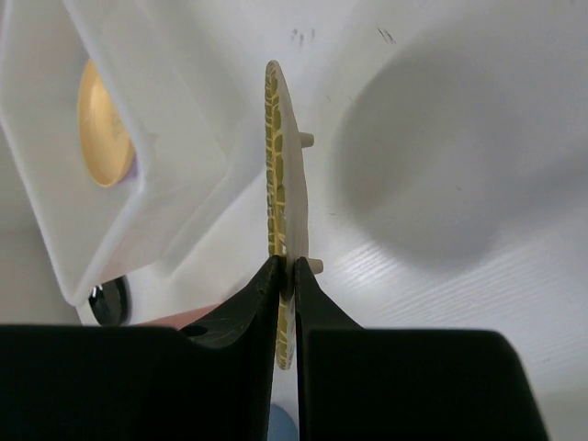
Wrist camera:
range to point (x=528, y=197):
24 cm
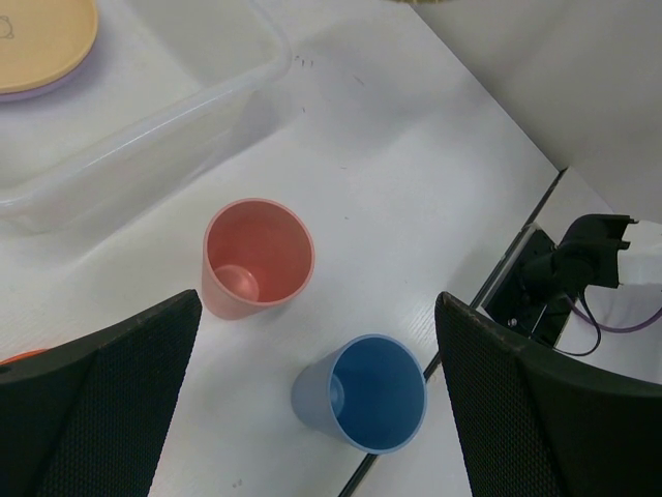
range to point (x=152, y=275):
39 cm
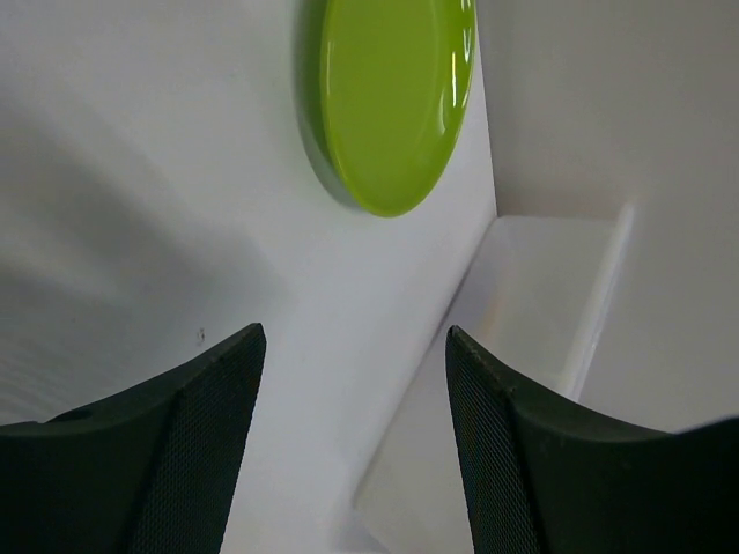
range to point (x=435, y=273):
38 cm
